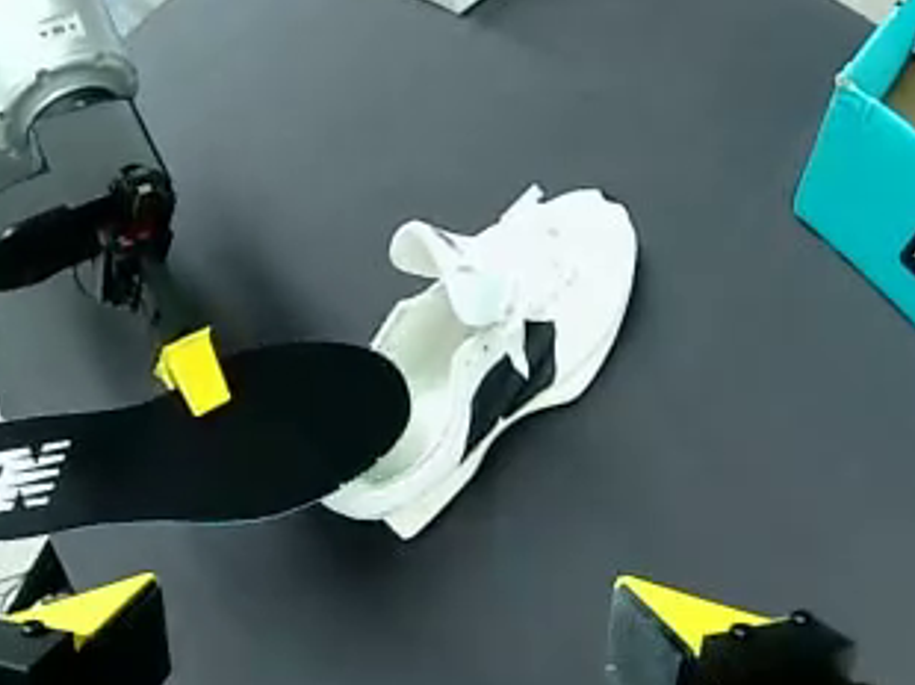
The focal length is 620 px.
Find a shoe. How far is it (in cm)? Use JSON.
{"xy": [512, 329], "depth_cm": 36.7}
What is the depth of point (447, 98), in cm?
55.2
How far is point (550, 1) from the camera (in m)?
0.557
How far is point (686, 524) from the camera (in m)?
0.374
